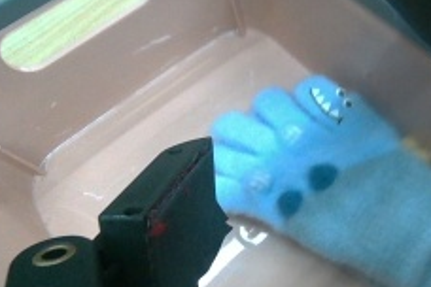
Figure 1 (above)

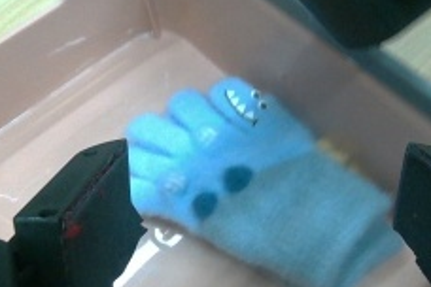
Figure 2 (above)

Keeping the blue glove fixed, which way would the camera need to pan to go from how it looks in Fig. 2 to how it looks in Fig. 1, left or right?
Left

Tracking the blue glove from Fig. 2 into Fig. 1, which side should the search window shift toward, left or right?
Right

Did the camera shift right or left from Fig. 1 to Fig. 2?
Right

